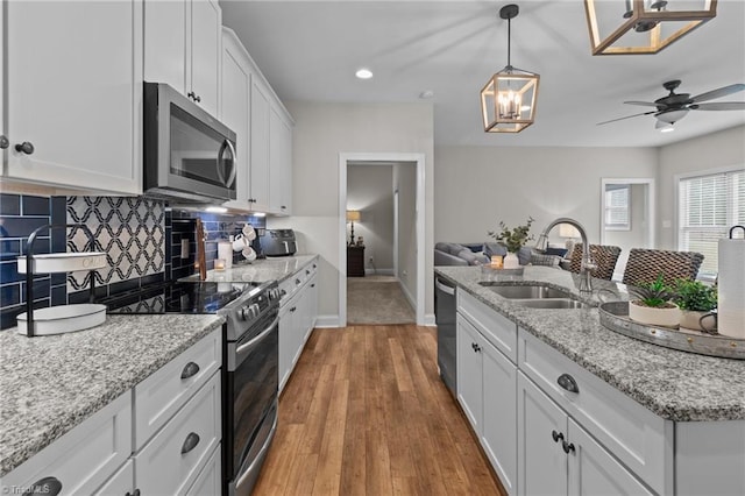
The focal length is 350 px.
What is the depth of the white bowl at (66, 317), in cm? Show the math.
Edges: (17, 325), (106, 313)
Actual size ≈ 27.4 cm
Size in the image = sqrt((106 - 17)^2 + (325 - 313)^2) = 90 px
Distance = focal length * actual size / size in the image = 350 * 27.4 / 90 = 106.6 cm
